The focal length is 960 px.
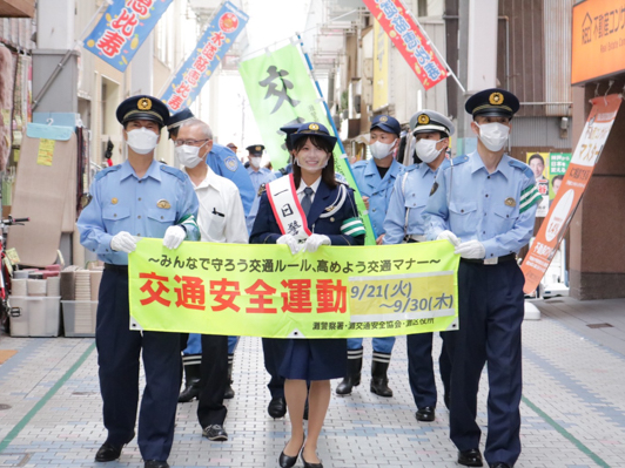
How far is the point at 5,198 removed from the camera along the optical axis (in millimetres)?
12600

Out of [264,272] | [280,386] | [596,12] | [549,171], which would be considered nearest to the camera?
[264,272]

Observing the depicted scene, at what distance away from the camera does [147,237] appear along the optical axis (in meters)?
5.73

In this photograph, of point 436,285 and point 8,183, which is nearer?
point 436,285

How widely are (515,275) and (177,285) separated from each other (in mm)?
2051

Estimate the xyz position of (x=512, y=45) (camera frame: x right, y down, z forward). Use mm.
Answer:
(3946, -3726, 18862)

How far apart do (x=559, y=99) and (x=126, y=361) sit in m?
15.0

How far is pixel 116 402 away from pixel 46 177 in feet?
20.4

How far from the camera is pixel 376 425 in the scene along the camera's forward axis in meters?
7.06

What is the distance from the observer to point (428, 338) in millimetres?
7279

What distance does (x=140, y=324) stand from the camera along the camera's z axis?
563cm

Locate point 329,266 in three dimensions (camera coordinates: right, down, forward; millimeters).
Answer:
(102, 197, 5734)

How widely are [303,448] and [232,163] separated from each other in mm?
3218

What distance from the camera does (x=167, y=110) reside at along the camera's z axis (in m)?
5.96

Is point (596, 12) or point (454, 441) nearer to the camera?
point (454, 441)

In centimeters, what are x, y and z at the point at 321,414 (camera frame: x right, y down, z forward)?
(5, 108, 571)

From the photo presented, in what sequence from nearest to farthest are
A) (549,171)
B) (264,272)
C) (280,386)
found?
(264,272), (280,386), (549,171)

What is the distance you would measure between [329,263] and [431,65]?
24.2 ft

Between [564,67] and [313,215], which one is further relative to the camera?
[564,67]

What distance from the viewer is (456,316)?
5802 mm

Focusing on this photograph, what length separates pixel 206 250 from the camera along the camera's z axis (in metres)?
5.77

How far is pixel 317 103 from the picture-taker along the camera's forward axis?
9.09m

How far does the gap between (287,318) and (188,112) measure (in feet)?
8.59
